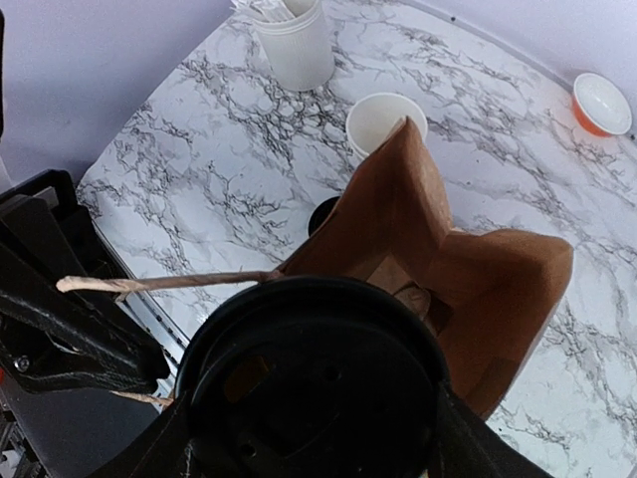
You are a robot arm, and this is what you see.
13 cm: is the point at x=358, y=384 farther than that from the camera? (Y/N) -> N
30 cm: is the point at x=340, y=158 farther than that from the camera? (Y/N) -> Y
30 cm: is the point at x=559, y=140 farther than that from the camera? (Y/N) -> Y
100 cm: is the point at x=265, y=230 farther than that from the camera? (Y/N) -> N
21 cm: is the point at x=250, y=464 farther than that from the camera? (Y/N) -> N
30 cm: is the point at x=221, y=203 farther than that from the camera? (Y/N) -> Y
